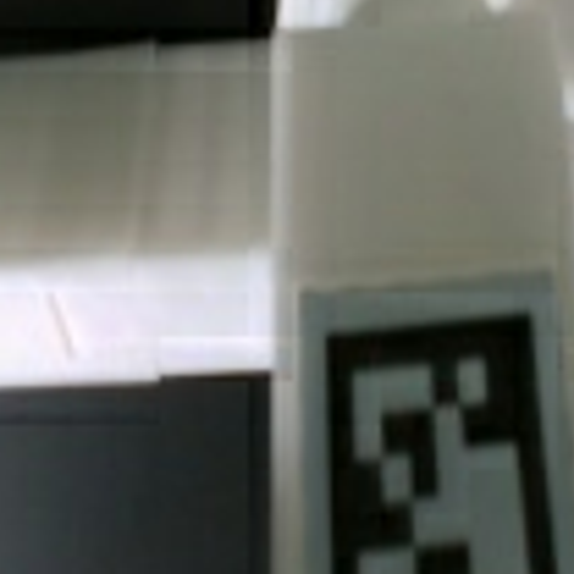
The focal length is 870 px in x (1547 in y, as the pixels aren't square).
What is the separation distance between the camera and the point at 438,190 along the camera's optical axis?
78mm

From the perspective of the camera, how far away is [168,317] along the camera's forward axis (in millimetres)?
163

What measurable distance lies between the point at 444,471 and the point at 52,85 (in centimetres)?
12.4

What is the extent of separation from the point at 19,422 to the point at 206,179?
0.104 meters

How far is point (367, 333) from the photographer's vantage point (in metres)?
0.075

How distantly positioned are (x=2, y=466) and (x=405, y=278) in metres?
0.202

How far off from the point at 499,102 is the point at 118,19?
0.358 ft

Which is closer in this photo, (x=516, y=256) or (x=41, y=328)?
(x=516, y=256)

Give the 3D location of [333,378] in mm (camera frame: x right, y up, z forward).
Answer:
(4, -4, 74)

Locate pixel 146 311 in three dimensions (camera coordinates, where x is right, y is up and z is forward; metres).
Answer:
(-0.025, -0.003, 0.163)

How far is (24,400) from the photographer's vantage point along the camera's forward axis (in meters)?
0.238

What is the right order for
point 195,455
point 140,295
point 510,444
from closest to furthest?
point 510,444 → point 140,295 → point 195,455

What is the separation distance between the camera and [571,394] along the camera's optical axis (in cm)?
7.2

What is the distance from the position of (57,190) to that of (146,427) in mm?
80

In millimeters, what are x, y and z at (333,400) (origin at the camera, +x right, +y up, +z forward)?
(4, -5, 74)

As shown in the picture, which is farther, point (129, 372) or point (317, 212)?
point (129, 372)

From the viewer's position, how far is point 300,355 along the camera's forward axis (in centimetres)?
7.5

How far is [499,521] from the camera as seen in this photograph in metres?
0.070

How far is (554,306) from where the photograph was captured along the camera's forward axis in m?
0.074

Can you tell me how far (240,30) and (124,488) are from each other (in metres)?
0.110

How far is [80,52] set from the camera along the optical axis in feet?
0.584

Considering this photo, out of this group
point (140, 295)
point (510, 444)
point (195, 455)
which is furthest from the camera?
point (195, 455)
